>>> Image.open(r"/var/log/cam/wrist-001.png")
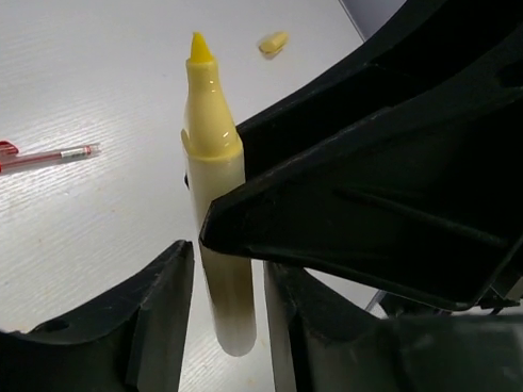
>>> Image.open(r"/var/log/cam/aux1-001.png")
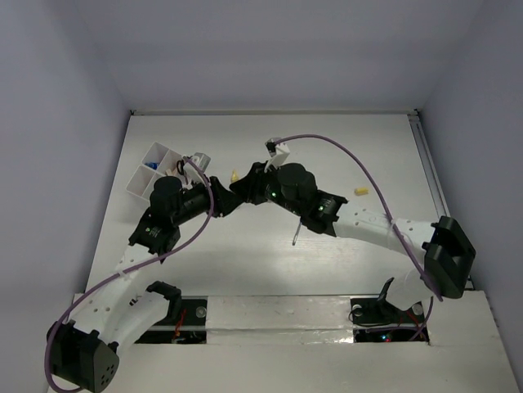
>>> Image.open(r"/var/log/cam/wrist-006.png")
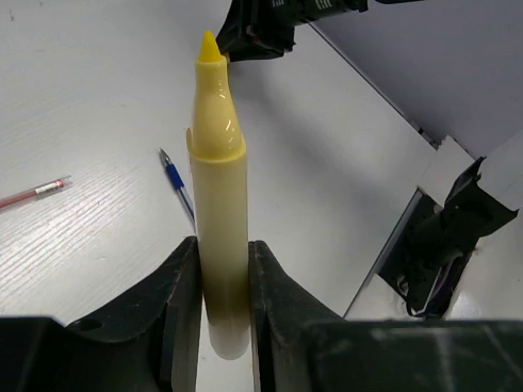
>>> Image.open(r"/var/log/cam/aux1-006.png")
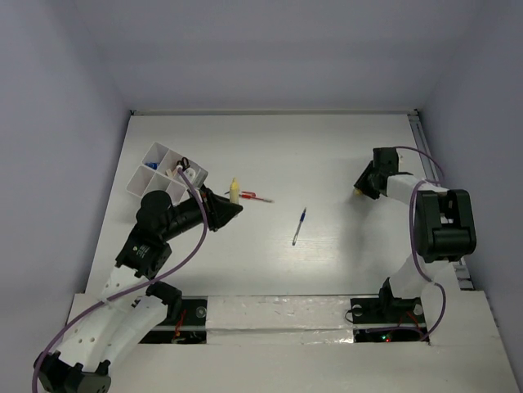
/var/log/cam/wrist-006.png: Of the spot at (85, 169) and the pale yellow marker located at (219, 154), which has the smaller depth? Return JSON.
{"estimate": "pale yellow marker located at (219, 154)"}
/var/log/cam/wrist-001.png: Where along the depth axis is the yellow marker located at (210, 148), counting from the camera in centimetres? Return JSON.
{"estimate_cm": 9.9}
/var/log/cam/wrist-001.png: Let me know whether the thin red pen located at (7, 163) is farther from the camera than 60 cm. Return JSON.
{"estimate": false}
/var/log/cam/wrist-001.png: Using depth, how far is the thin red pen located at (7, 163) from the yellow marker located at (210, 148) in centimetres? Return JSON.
{"estimate_cm": 27.6}
